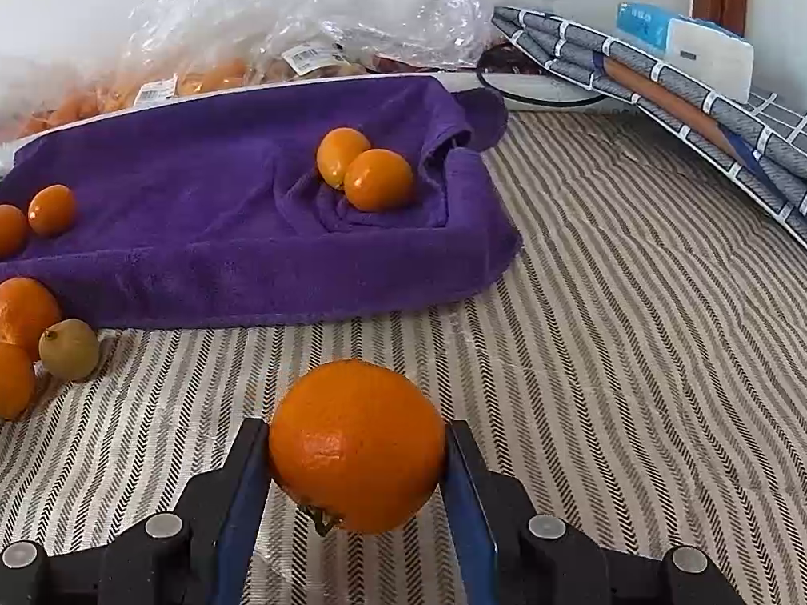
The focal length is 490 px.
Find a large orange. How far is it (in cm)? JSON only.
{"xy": [359, 445], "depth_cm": 10.1}
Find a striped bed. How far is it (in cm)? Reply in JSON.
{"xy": [667, 401], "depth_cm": 15.3}
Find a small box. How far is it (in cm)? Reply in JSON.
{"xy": [682, 42], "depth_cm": 28.2}
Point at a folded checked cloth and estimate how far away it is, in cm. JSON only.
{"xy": [706, 113], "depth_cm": 23.2}
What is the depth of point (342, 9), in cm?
38.3
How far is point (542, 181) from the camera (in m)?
0.273
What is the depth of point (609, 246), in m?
0.221
